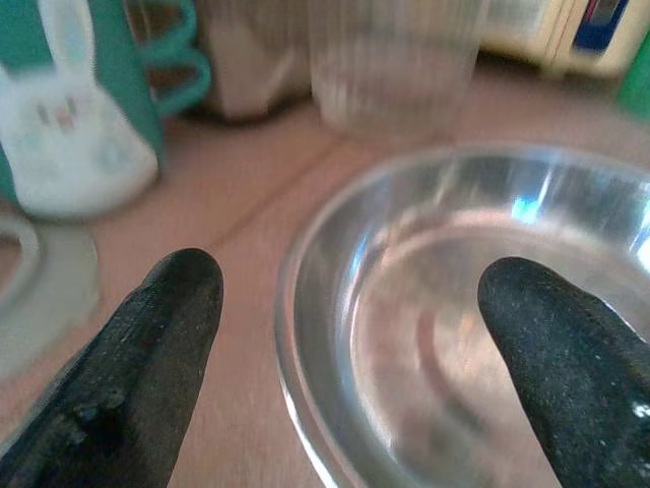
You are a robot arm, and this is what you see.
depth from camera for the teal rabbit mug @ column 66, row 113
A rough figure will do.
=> 0.15 m, roughly.
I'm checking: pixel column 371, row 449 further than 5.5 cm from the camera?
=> Yep
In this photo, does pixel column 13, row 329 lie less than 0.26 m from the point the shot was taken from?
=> Yep
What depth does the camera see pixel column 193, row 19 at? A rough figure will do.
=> Around 0.19 m.
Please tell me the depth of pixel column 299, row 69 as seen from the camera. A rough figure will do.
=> Its depth is about 0.22 m.
